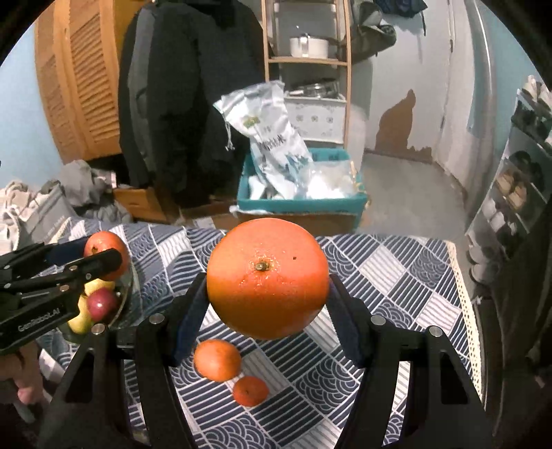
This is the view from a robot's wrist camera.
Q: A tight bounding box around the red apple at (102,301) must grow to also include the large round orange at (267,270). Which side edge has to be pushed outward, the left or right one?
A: right
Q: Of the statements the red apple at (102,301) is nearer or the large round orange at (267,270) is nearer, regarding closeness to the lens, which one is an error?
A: the red apple is nearer
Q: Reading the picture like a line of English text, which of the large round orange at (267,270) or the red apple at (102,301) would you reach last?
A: the large round orange
